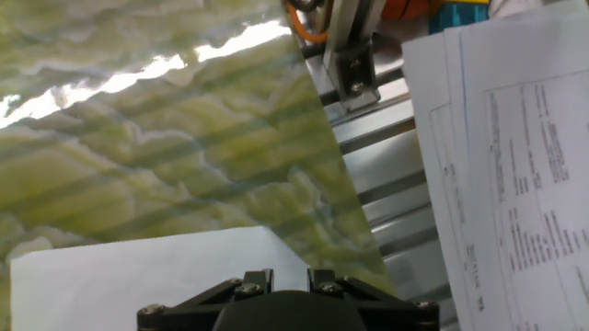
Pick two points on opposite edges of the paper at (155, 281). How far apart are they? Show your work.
True size ≈ 19.7 cm
Opposite edges: (12, 299), (305, 264)
Apparent size = √((305 - 12)² + (299 - 264)²) = 295 px
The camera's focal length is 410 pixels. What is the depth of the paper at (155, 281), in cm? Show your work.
Distance from the camera = focal length × true size / apparent size = 410 × 19.7 / 295 = 27.4 cm
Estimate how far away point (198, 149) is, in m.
0.302
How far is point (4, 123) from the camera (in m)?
0.300
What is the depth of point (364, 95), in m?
0.309
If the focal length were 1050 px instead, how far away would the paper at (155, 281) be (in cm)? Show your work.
Distance from the camera = focal length × true size / apparent size = 1050 × 19.7 / 295 = 70.1 cm
